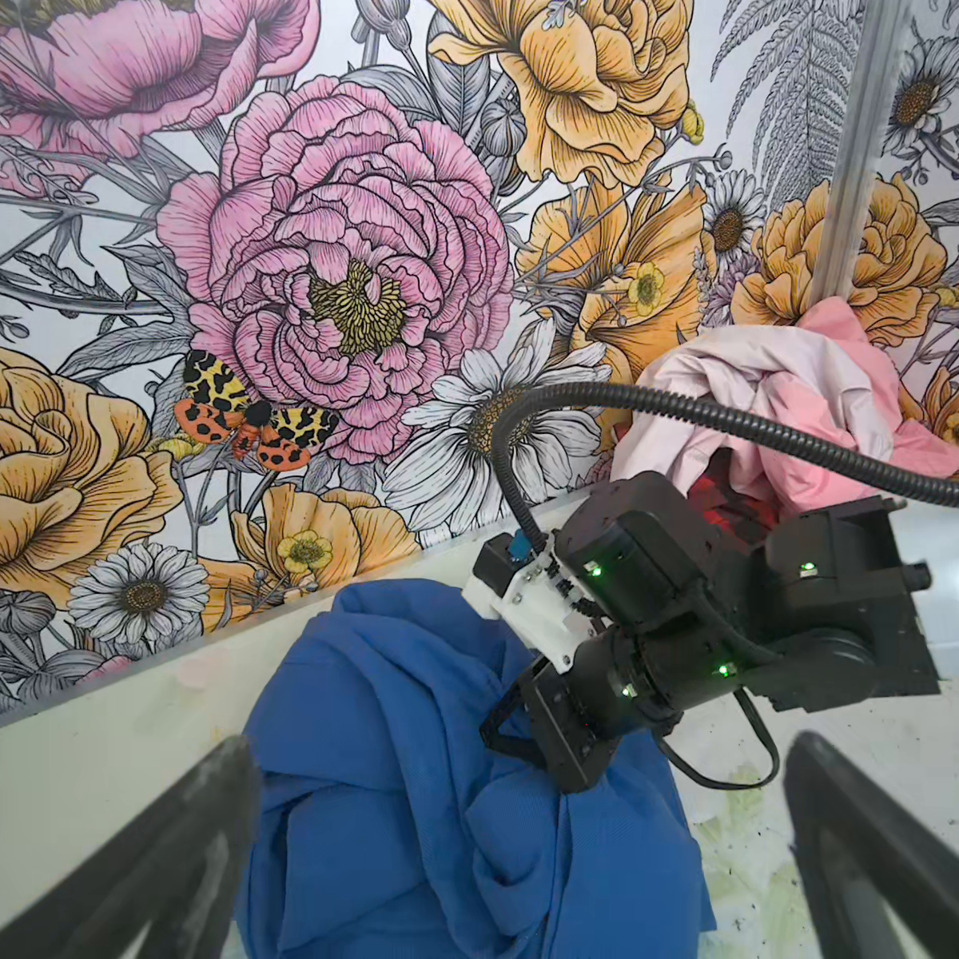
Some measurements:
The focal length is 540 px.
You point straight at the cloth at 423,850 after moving 61 mm to the left and 269 mm down.
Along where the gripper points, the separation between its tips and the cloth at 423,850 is 141 mm.
